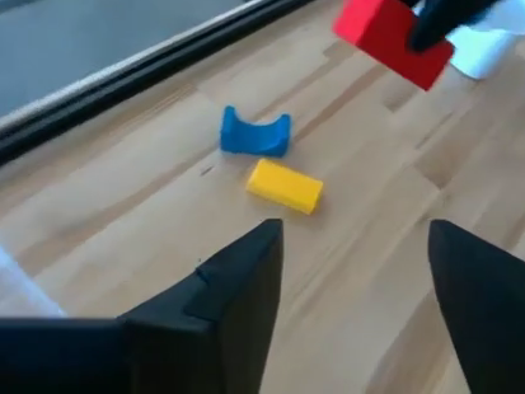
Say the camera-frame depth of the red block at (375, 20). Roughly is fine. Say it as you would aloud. Twenty centimetres
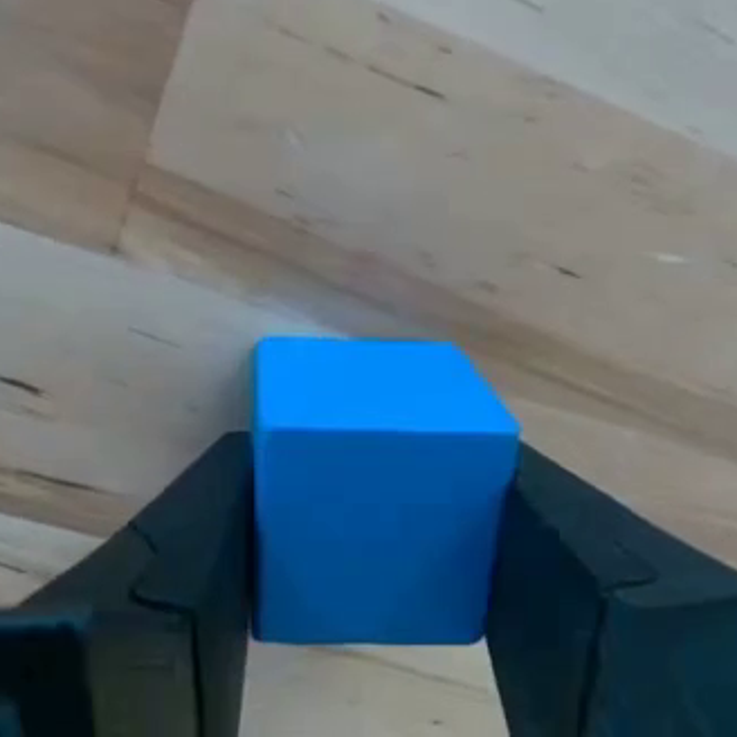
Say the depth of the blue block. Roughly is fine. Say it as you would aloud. Eight centimetres
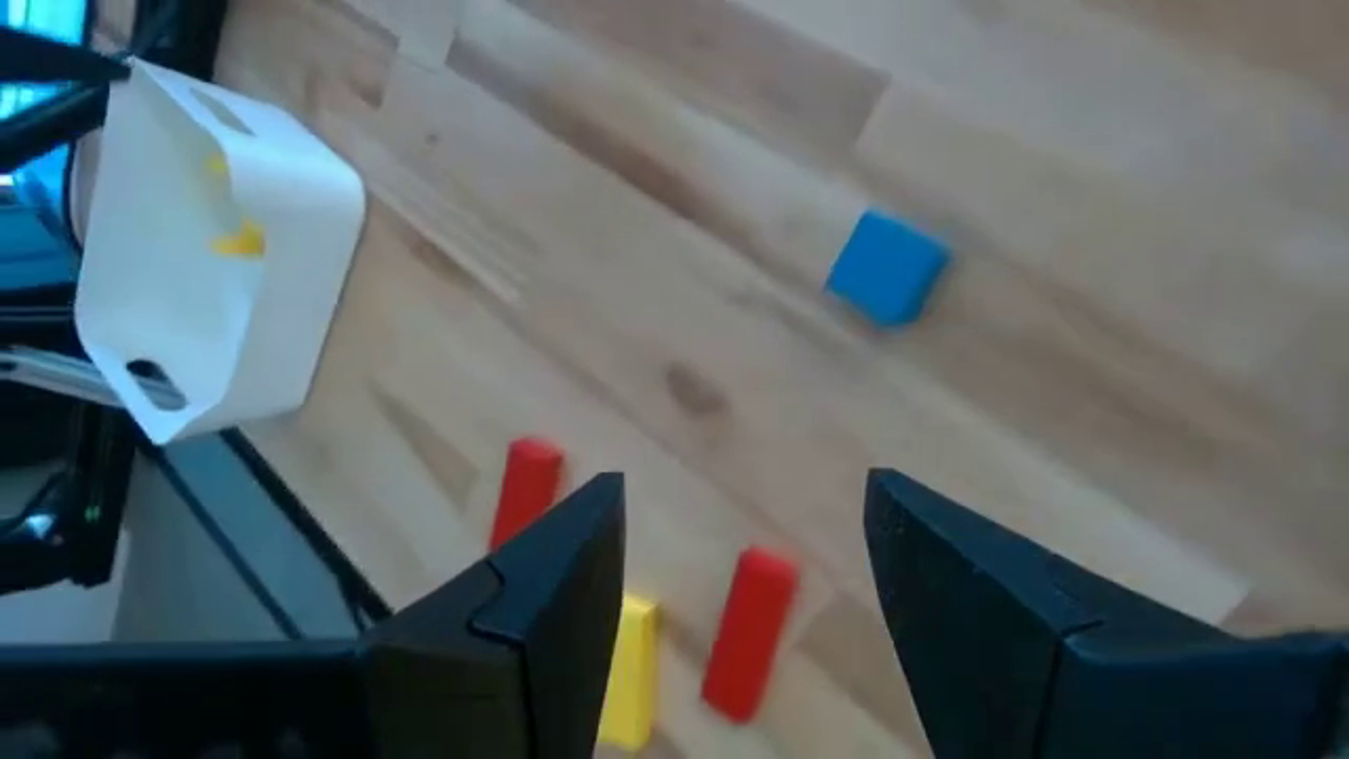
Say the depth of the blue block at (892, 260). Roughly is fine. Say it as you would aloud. Twenty-four centimetres
